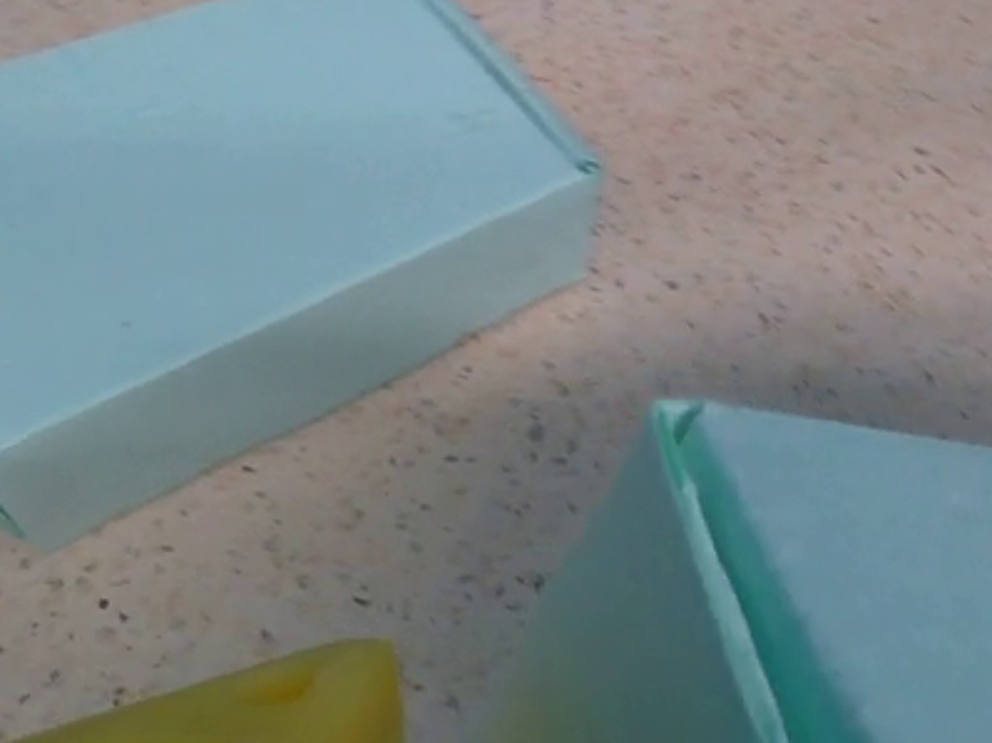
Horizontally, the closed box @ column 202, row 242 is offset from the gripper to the left.
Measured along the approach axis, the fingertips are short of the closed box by 0.129m.
